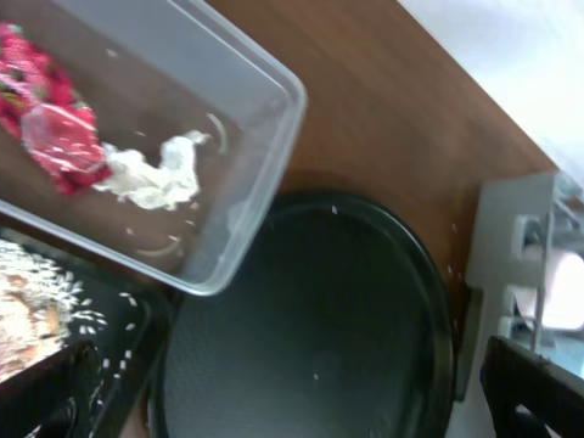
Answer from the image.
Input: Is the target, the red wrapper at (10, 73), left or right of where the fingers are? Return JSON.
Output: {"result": "left"}
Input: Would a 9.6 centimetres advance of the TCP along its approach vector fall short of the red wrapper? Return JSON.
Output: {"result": true}
